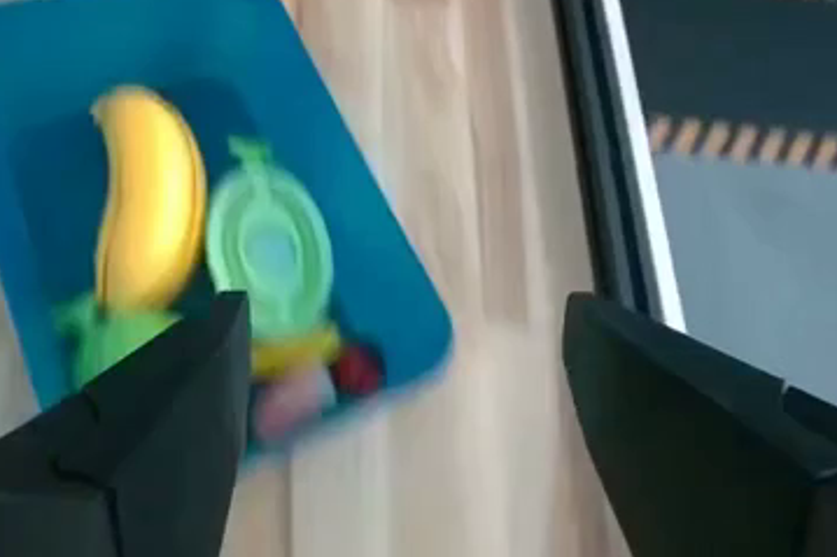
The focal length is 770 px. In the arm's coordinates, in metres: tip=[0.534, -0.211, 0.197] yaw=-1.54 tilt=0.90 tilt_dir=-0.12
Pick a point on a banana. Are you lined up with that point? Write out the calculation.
Banana: pixel (150, 245)
Going straight down, the gripper lands at: (283, 511)
Offset right in the image ~ -0.057 m
Offset up in the image ~ 0.087 m
Image right, in the arm's axes = (cos(yaw), sin(yaw)) = (cos(-1.54), sin(-1.54)) = (0.031, -1.000)
Image up, in the arm's axes = (-sin(yaw), cos(yaw)) = (1.000, 0.031)
Move = offset right * image right + offset up * image up = -0.057 * (0.031, -1.000) + 0.087 * (1.000, 0.031) = (0.085, 0.060) m
Target = tip + move = (0.534, -0.211) + (0.085, 0.060) = (0.619, -0.151) m
Distance to move = sqrt(0.085**2 + 0.060**2) = 0.104 m
Lined up (within 0.02 m)? 0.104 >= 0.02, so no
